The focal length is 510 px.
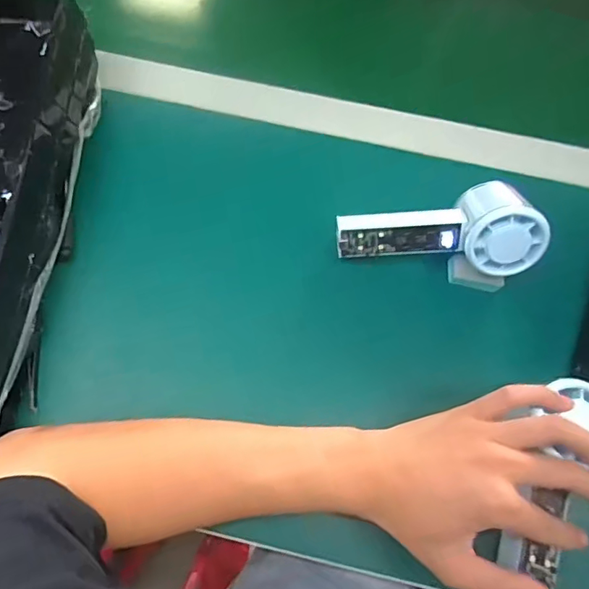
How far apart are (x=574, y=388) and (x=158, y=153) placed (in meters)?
0.36

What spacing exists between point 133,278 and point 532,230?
316 millimetres

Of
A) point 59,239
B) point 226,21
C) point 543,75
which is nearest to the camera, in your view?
point 59,239

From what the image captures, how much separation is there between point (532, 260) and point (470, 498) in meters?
0.18

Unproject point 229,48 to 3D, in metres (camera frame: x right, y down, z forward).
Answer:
(-0.288, -1.043, 2.104)

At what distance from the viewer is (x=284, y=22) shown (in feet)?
6.01

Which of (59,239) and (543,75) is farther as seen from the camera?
(543,75)

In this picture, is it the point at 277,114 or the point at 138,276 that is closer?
the point at 138,276

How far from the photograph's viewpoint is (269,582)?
528 millimetres

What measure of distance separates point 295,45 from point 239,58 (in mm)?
336

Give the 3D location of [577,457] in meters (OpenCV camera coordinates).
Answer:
(0.178, 0.104, 0.354)

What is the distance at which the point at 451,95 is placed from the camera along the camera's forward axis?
4.078ft

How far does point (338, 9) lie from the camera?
1585 mm

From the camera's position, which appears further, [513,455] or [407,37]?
[407,37]

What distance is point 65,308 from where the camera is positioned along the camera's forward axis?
39.9 centimetres

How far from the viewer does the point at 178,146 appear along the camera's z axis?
1.421 ft

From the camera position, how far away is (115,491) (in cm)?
30.2

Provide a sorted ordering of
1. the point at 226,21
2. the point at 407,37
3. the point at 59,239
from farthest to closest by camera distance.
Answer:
1. the point at 226,21
2. the point at 407,37
3. the point at 59,239

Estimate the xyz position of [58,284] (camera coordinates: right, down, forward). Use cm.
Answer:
(-19.5, -0.9, 39.8)

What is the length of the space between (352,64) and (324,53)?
0.562 feet

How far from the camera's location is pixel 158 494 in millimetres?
313

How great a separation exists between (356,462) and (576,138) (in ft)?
2.79

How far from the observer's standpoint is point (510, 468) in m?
0.33
